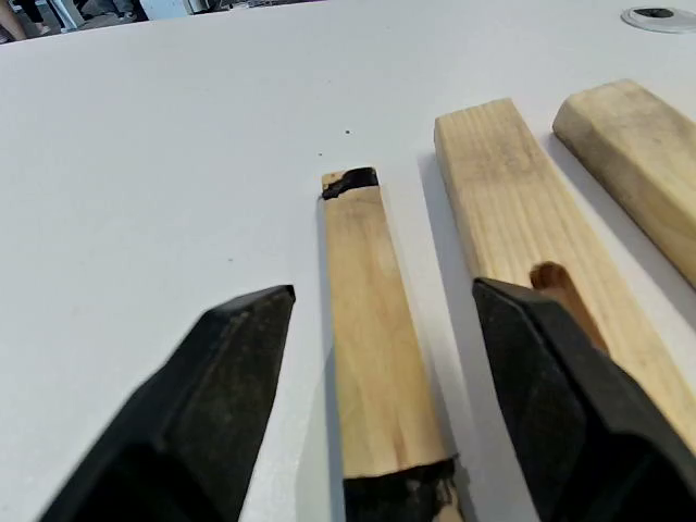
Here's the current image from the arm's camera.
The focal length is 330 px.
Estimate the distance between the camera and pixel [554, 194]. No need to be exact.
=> 13 cm
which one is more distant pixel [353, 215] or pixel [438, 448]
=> pixel [353, 215]
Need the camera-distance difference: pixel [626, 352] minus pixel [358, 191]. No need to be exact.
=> -6 cm
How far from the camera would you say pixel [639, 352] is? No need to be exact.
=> 9 cm
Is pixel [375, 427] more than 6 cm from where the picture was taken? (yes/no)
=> yes
